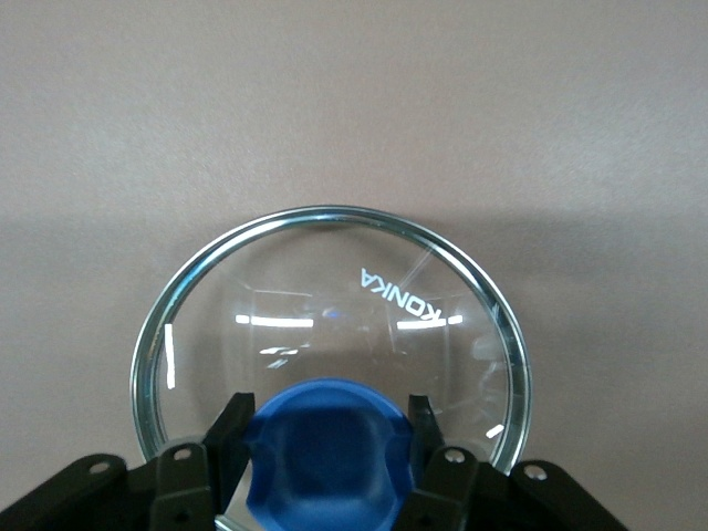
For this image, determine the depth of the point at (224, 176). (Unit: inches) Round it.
about 8 inches

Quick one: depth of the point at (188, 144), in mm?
about 207 millimeters

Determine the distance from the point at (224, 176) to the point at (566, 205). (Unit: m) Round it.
about 0.17 meters

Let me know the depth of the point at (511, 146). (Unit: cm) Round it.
about 21 centimeters

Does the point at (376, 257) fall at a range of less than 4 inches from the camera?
no

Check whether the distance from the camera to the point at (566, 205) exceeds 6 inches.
yes

